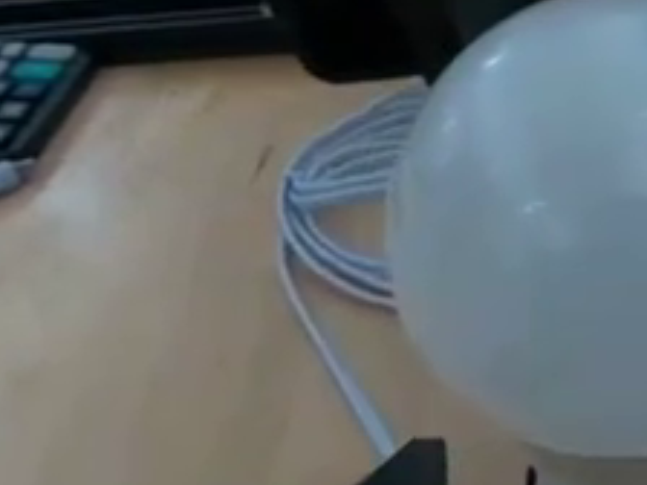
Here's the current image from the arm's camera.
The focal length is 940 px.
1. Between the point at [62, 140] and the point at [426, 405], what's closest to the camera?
The point at [426, 405].
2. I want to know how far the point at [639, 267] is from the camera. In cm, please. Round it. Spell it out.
Nine centimetres.
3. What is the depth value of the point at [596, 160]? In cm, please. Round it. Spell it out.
Nine centimetres.
